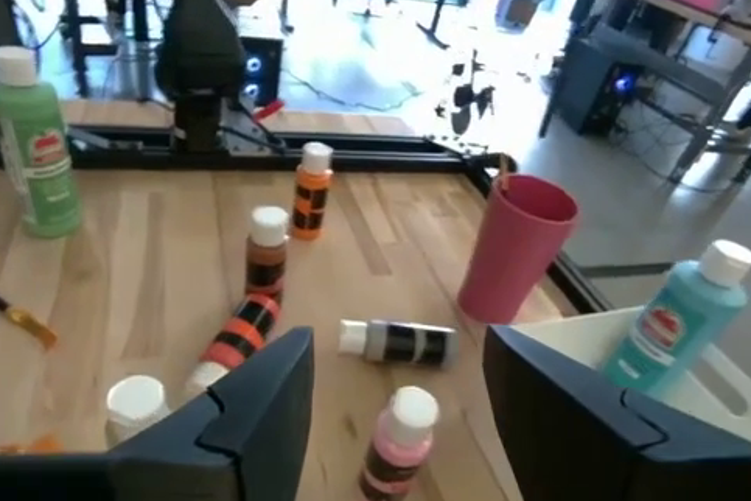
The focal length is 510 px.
**Give three numbers, x, y, z, in cm: the position of the thin paintbrush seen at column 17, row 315 relative to the camera, with axes x forward, y right, z down.**
39.2, -26.9, 4.0

